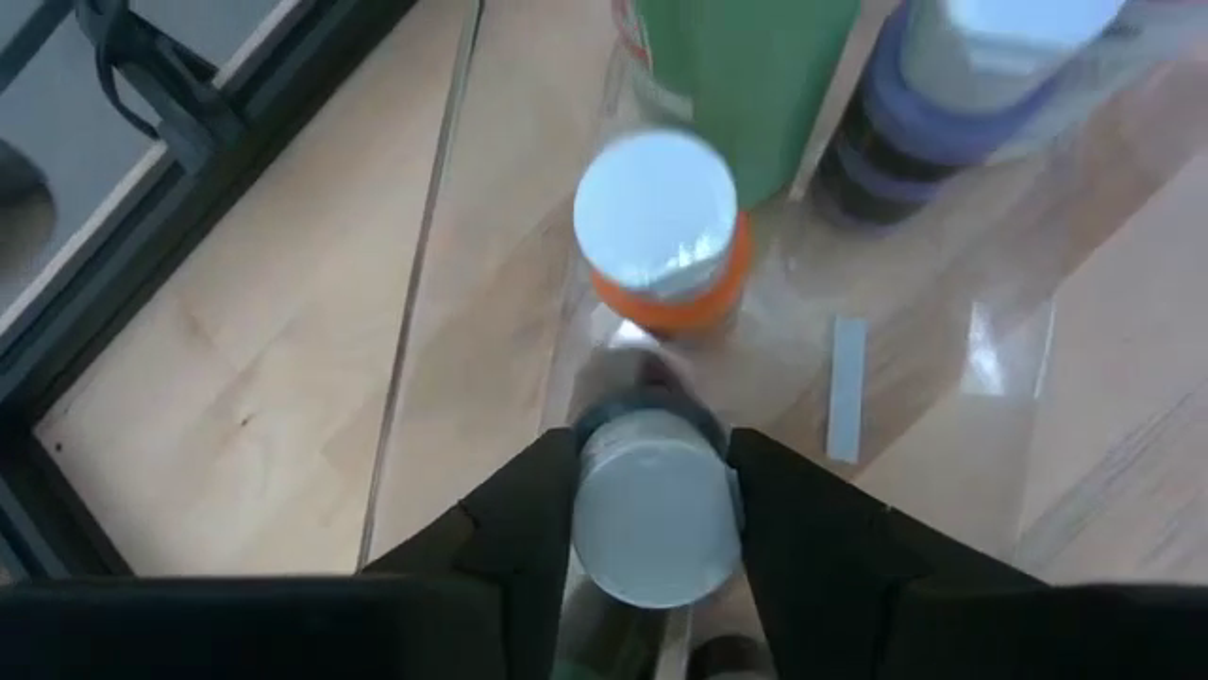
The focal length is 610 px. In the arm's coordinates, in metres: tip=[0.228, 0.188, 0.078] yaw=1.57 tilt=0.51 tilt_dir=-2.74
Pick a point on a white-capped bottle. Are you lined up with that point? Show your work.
White-capped bottle: pixel (650, 514)
Where the gripper would land: (664, 452)
Error right in the picture: about 0.000 m
Error up in the picture: about -0.008 m
Picture right, in the arm's axes = (cos(yaw), sin(yaw)) = (cos(1.57), sin(1.57)) = (0.001, 1.000)
Picture up, in the arm's axes = (-sin(yaw), cos(yaw)) = (-1.000, 0.001)
Move = error right * picture right + error up * picture up = 0.000 * (0.001, 1.000) + (-0.008) * (-1.000, 0.001) = (0.008, 0.000) m
Target = tip + move = (0.228, 0.188) + (0.008, 0.000) = (0.236, 0.188) m
Length of the move = sqrt(0.008^2 + 0.000^2) = 0.008 m
Lined up (within 0.02 m)? 0.008 < 0.02, so yes
